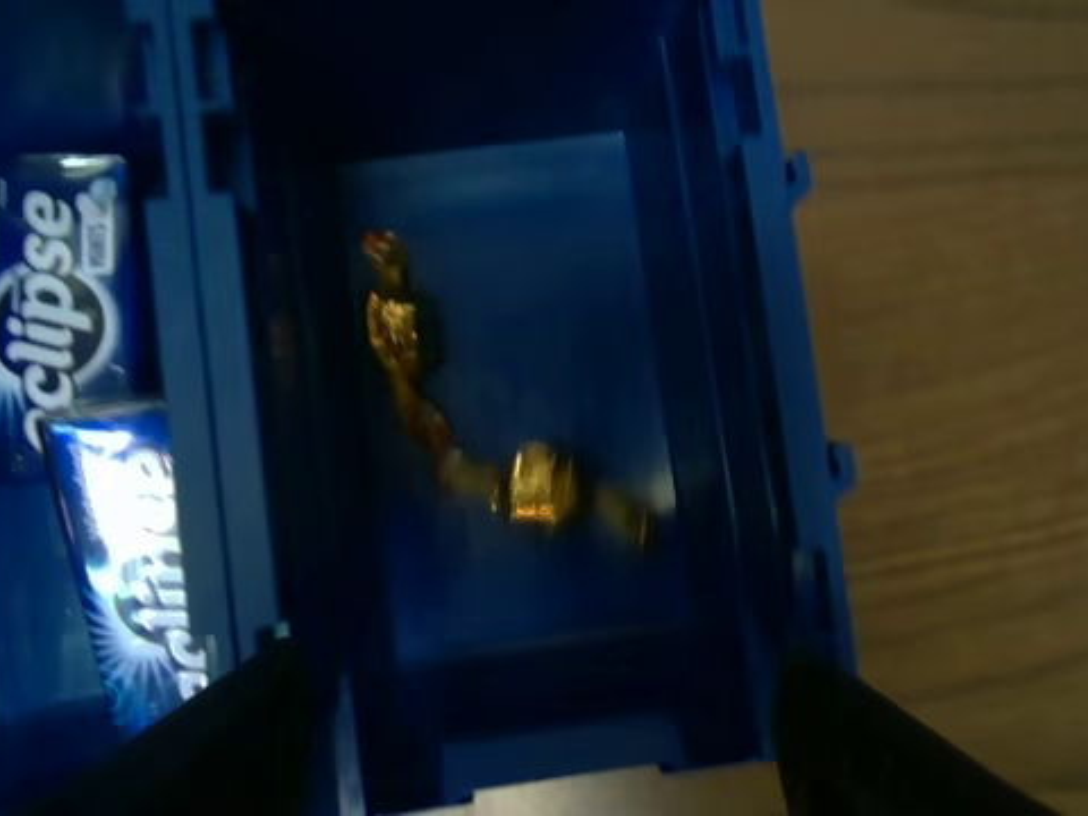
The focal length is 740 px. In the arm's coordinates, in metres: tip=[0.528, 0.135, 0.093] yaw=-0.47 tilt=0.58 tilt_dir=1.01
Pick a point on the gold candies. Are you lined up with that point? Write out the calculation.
Gold candies: pixel (540, 486)
Going straight down, the gripper lands at: (528, 560)
Gap right in the image ≈ 0.003 m
Gap up in the image ≈ 0.019 m
Image right, in the arm's axes = (cos(yaw), sin(yaw)) = (cos(-0.47), sin(-0.47)) = (0.892, -0.453)
Image up, in the arm's axes = (-sin(yaw), cos(yaw)) = (0.453, 0.892)
Move = gap right · image right + gap up · image up = 0.003 · (0.892, -0.453) + 0.019 · (0.453, 0.892) = (0.011, 0.016) m
Goal = tip + move = (0.528, 0.135) + (0.011, 0.016) = (0.539, 0.151) m
Distance to move = √(0.011² + 0.016²) = 0.019 m
Lined up (within 0.02 m)? 0.019 < 0.02, so yes
